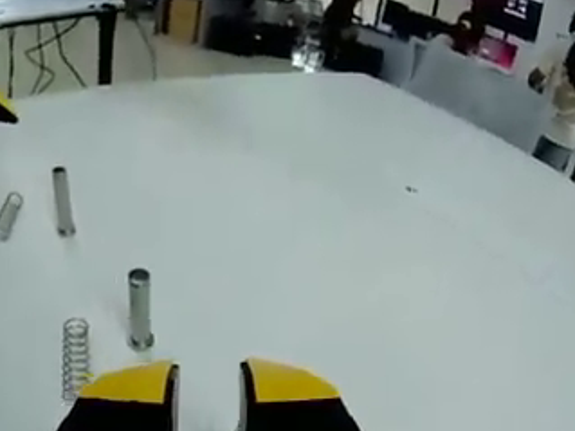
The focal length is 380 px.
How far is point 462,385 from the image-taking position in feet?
0.789

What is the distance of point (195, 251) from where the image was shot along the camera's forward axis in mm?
300

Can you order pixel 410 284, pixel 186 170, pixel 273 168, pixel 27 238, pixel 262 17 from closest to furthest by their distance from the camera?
pixel 27 238
pixel 410 284
pixel 186 170
pixel 273 168
pixel 262 17

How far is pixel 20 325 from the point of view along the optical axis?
0.630ft

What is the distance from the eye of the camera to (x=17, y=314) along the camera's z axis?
198 mm

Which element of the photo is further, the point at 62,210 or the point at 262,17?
the point at 262,17

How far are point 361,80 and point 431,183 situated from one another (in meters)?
0.661

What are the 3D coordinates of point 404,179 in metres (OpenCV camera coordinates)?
(0.167, -0.048, 0.521)

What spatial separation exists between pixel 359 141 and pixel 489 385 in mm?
446

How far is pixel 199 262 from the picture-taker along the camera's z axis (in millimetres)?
290

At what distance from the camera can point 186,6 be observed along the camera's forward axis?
4.077m

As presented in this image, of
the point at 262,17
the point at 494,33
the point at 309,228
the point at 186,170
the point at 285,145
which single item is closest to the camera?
the point at 309,228

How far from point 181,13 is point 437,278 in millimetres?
4795

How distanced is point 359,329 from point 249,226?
0.456ft

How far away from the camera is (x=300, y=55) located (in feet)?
14.991

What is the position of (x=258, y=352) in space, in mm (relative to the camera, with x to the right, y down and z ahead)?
(-15, 87, 233)

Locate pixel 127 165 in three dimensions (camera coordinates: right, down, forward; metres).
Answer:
(-0.175, -0.056, 0.393)

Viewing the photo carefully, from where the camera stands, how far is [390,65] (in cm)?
401.7

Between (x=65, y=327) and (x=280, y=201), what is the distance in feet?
0.811

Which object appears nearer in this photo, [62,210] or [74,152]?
[62,210]

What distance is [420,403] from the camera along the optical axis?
22.3 cm

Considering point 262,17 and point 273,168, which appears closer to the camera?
point 273,168

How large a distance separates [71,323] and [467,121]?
1.089 m
